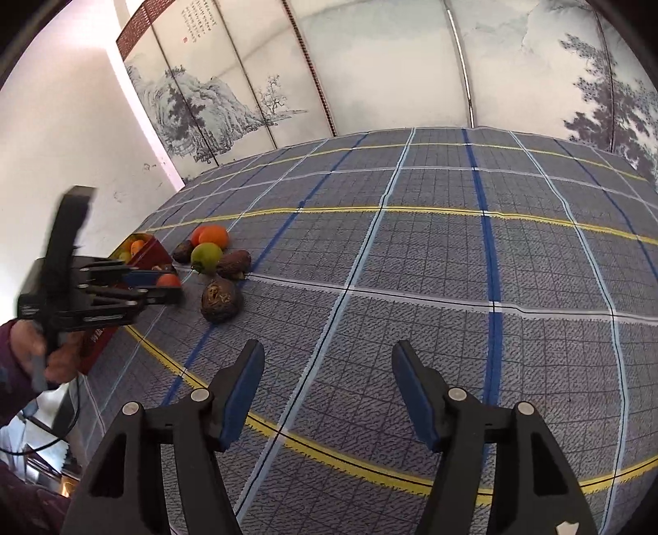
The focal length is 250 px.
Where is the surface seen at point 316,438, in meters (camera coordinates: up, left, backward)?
(-0.084, 0.006, -0.116)

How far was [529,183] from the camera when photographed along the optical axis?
212 millimetres

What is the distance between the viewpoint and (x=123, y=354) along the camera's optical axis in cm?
21.4

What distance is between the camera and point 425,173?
0.282m

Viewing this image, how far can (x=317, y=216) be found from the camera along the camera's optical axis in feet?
0.907

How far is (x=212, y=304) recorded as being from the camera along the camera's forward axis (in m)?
0.190

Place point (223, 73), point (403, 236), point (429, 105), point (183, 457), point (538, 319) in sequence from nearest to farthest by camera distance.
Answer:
point (183, 457)
point (538, 319)
point (403, 236)
point (429, 105)
point (223, 73)

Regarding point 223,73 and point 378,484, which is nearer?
point 378,484

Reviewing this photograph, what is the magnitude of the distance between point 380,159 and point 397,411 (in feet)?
1.141

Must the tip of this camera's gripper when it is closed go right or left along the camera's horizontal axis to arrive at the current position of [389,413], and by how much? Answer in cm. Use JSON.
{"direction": "right", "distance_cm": 3.1}

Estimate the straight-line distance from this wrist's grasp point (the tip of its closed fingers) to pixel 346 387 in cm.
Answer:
2.6

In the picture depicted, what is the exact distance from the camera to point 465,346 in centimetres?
12.6

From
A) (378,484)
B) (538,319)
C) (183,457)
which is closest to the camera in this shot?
(183,457)

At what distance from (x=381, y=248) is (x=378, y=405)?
0.420 ft

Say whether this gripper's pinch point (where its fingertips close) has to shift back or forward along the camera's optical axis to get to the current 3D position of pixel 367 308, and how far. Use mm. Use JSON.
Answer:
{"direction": "forward", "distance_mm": 39}

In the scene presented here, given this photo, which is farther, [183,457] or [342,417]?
[342,417]

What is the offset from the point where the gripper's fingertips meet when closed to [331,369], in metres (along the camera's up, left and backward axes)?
(-0.016, -0.001, -0.015)

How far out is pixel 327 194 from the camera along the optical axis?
12.15 inches

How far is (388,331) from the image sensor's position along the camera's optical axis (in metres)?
0.151

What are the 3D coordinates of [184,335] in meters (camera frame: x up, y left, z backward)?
(-0.051, 0.132, -0.204)

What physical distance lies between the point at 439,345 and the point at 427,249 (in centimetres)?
8.6

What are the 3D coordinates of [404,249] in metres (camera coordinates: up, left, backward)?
(0.025, -0.062, -0.198)

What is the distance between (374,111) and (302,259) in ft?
2.471

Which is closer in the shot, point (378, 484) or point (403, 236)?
point (378, 484)

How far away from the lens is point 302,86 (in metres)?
0.751

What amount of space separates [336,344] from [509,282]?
127 millimetres

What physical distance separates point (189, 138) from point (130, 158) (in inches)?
21.64
